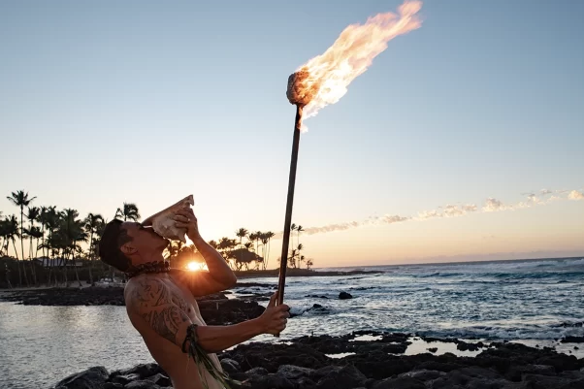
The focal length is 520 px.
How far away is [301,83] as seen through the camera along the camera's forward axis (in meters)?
3.37

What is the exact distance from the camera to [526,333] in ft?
64.8

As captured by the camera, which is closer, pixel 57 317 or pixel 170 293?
pixel 170 293

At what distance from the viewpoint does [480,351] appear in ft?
52.5

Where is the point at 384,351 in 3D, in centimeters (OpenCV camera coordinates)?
(294, 500, 1639)

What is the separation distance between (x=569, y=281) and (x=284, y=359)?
4427 centimetres

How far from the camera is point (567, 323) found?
21.2 meters

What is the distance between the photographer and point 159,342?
2.99 metres

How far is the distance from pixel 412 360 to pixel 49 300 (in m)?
45.2

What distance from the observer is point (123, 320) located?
1128 inches

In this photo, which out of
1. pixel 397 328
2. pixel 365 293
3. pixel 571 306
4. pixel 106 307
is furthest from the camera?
pixel 365 293

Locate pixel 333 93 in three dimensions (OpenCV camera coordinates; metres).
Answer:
(0.32, -0.77, 4.05)

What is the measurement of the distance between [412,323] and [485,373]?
13273 mm

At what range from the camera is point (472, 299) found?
3513cm

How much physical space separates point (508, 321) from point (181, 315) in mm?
23111

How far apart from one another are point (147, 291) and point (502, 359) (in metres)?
12.2

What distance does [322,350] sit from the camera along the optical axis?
671 inches

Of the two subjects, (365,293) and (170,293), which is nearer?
(170,293)

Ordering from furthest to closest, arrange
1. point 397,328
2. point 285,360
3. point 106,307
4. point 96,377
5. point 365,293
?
point 365,293
point 106,307
point 397,328
point 285,360
point 96,377

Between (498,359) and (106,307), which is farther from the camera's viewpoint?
(106,307)

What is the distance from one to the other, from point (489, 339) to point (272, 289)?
48802mm

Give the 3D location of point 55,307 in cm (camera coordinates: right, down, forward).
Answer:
(-1923, 917, 4185)

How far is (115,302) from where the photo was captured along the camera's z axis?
1821 inches
